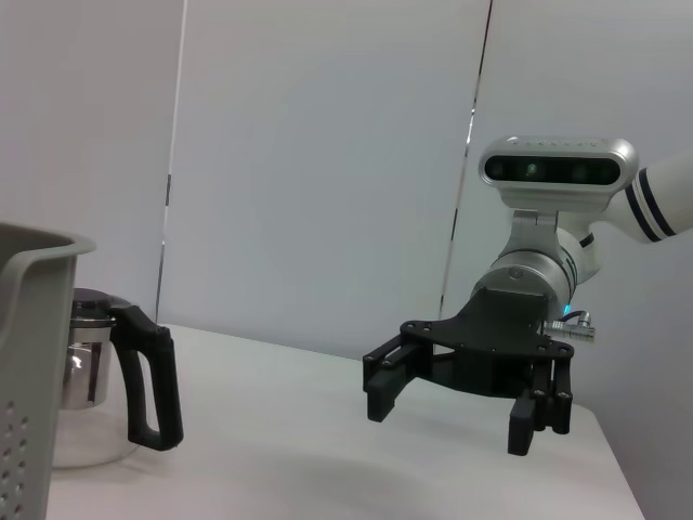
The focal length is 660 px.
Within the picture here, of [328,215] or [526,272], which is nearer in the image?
[526,272]

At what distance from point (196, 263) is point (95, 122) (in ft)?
0.82

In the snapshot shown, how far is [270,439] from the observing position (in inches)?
23.24

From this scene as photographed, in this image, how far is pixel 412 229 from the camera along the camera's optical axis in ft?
2.79

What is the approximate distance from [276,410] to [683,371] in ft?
1.63

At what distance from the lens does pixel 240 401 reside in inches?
26.42

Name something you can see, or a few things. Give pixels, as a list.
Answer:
- glass pot (99, 379)

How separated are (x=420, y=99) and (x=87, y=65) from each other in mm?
387

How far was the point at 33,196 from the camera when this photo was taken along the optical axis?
0.64 meters

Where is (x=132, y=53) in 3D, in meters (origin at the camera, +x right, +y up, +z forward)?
(-0.236, 0.241, 0.758)

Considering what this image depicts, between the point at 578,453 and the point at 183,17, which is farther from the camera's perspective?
the point at 183,17

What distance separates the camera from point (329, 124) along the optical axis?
847mm

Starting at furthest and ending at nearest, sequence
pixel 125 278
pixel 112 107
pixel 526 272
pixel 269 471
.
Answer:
1. pixel 125 278
2. pixel 112 107
3. pixel 269 471
4. pixel 526 272

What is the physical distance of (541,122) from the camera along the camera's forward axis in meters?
0.80

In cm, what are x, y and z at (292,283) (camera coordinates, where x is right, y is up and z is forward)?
(-6.3, -2.5, 88.7)

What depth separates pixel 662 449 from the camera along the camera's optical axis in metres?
0.82

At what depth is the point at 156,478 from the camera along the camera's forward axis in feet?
1.63

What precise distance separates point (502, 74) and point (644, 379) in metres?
0.41
